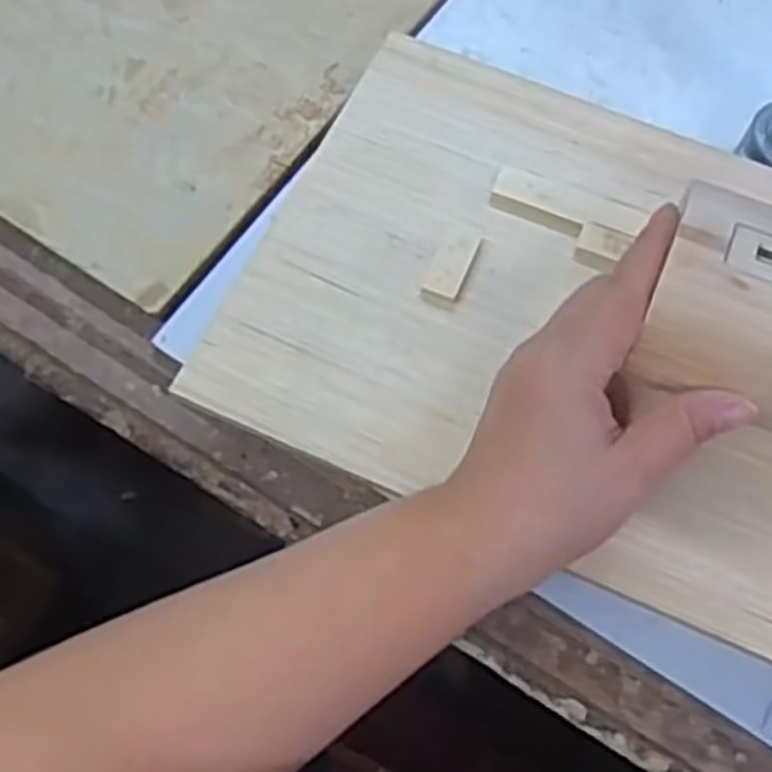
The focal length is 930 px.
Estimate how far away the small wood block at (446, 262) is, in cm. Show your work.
Edge pixels: (470, 230), (433, 302)
Actual size ≈ 3.5 cm
Size in the image = √((470 − 433)² + (302 − 230)²) = 81 px
Depth = focal length × actual size ÷ size in the image = 930 × 3.5 ÷ 81 = 40.2 cm
